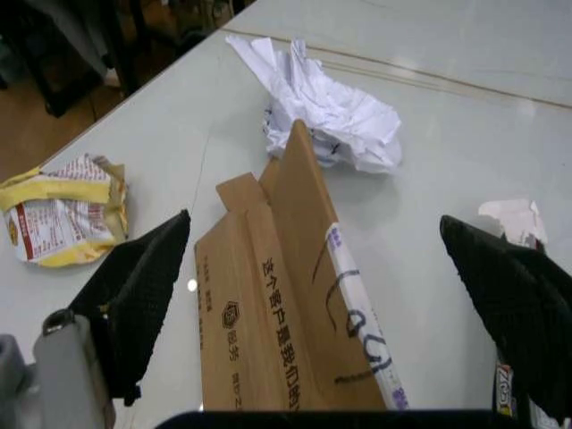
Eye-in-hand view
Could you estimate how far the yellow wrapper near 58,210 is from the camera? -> The camera is 22.0 cm from the yellow wrapper near 58,210.
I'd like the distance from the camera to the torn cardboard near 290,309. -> The depth is 16.6 cm.
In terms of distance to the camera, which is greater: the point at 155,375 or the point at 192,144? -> The point at 192,144 is the farther one.
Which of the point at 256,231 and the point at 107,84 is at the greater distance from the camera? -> The point at 107,84 is deeper.
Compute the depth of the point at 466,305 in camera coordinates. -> Roughly 19.8 cm from the viewpoint.
